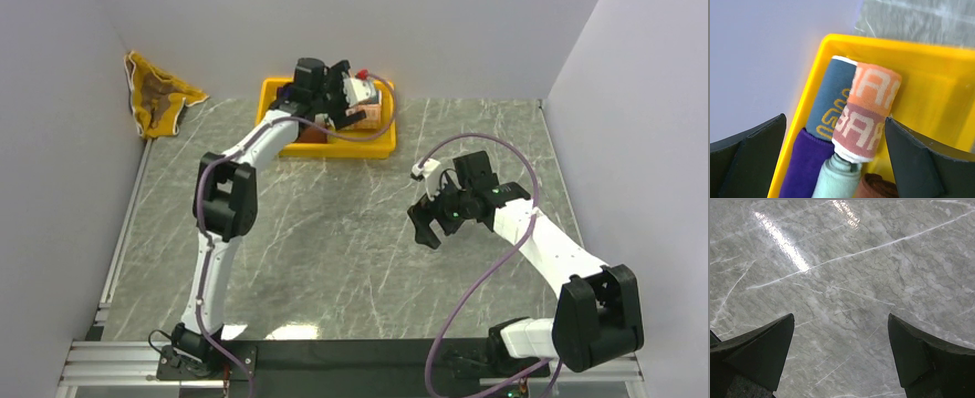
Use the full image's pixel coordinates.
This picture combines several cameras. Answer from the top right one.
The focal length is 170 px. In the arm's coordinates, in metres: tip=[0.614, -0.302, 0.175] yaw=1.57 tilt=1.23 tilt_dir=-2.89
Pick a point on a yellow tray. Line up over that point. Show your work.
Yellow tray: at (938, 77)
Where the gripper would land: (880, 130)
Error right in the picture ≈ 0.074 m
Error up in the picture ≈ 0.071 m
Picture right, in the arm's axes = (cos(yaw), sin(yaw)) = (cos(1.57), sin(1.57)) = (0.001, 1.000)
Picture up, in the arm's axes = (-sin(yaw), cos(yaw)) = (-1.000, 0.001)
Move = error right × picture right + error up × picture up = 0.074 × (0.001, 1.000) + 0.071 × (-1.000, 0.001) = (-0.071, 0.074) m
Target = tip + move = (0.614, -0.302) + (-0.071, 0.074) = (0.543, -0.228) m
Distance to move = √((-0.071)² + 0.074²) = 0.103 m
Lined up before the move (within 0.02 m)? 0.103 ≥ 0.02, so no
